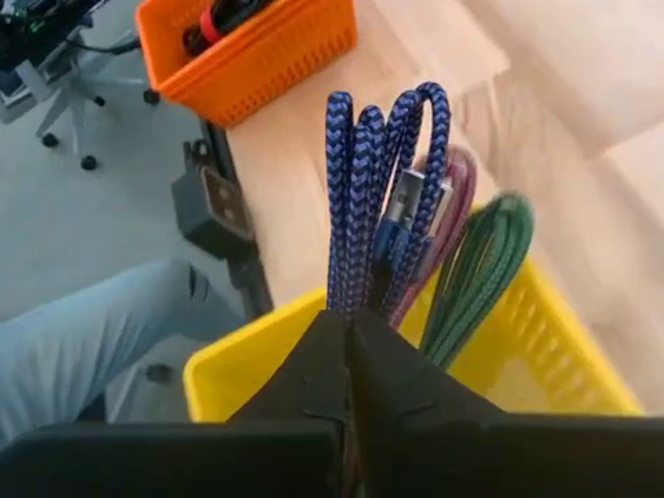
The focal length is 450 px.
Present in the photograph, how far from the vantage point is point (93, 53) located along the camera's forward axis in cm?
167.2

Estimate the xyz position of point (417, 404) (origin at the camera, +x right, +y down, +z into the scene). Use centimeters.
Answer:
(1.2, 2.2, 6.4)

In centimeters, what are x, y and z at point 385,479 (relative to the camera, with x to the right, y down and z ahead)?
(0.8, 3.7, 7.2)

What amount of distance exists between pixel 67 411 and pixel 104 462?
0.729 meters

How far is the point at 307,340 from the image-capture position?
0.085m

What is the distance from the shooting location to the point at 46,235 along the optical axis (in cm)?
179.8

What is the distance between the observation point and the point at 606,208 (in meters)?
0.234

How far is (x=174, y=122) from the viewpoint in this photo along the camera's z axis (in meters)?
1.748

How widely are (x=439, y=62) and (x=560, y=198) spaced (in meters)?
0.126

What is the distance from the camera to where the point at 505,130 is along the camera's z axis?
0.270 meters

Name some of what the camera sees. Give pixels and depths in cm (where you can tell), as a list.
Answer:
- yellow basket [524,367]: 21.6 cm
- plug [404,205]

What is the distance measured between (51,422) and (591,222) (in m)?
0.695

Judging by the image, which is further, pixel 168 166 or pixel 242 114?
pixel 168 166

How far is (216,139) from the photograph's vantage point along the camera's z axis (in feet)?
1.187

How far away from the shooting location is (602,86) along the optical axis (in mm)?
258

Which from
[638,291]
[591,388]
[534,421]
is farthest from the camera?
[638,291]

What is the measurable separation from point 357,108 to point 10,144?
2.579 metres

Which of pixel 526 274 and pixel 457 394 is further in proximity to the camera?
pixel 526 274
